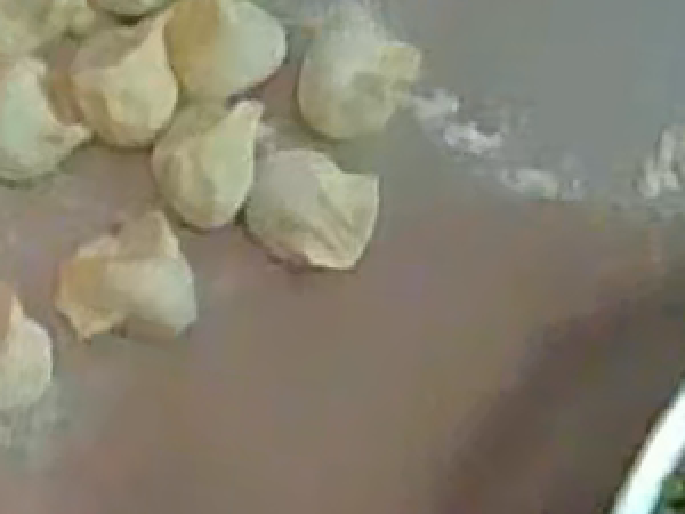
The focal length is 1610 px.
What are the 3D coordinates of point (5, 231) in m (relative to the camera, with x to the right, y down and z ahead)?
(-0.102, -0.008, 0.480)

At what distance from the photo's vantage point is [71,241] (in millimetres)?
483

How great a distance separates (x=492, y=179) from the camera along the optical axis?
1.681ft

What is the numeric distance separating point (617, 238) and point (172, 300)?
0.143 m

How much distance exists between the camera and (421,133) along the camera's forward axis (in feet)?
1.658

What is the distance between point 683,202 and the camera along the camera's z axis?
0.510m

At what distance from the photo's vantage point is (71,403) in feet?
1.582

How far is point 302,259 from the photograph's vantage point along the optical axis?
1.532ft

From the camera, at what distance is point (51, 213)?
48.3 cm

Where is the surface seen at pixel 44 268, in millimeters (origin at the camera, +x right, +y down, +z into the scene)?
(-90, 3, 480)

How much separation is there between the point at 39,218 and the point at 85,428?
66 millimetres

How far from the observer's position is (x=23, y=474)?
479mm

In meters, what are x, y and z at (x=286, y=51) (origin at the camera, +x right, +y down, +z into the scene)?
(-0.017, -0.062, 0.487)

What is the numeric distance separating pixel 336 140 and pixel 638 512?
6.23 inches

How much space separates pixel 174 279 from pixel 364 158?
73 millimetres

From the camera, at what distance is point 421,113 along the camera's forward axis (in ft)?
1.658
